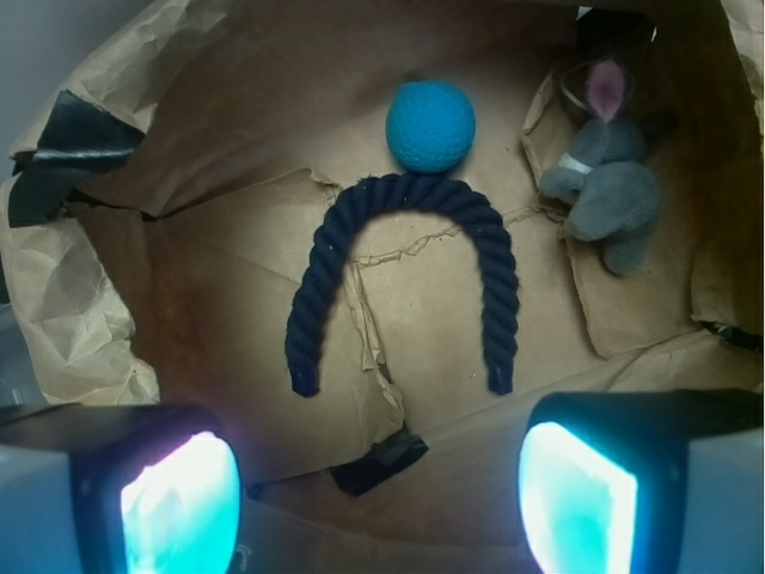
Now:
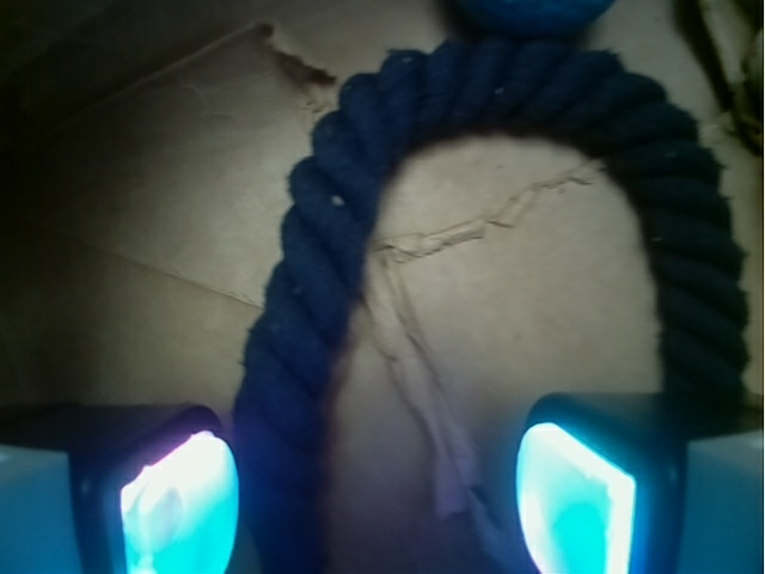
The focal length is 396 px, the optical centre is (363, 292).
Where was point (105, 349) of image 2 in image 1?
[232, 296]
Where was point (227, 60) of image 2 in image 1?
[290, 172]
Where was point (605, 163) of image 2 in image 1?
[462, 227]
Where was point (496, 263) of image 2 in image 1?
[404, 271]
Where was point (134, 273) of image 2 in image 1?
[246, 264]
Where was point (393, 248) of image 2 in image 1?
[358, 262]
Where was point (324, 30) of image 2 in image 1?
[334, 158]
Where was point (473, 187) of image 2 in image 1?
[397, 236]
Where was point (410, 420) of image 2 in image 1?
[359, 336]
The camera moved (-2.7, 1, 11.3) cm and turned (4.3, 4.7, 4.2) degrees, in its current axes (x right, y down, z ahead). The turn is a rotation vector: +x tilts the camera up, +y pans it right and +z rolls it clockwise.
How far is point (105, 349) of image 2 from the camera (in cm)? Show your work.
Match in image 1: (232, 296)
Lens distortion: too large to triangulate
Depth: about 8.7 cm
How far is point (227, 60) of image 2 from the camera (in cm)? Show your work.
Match in image 1: (290, 172)
Lens distortion: too large to triangulate
Depth: about 8.7 cm
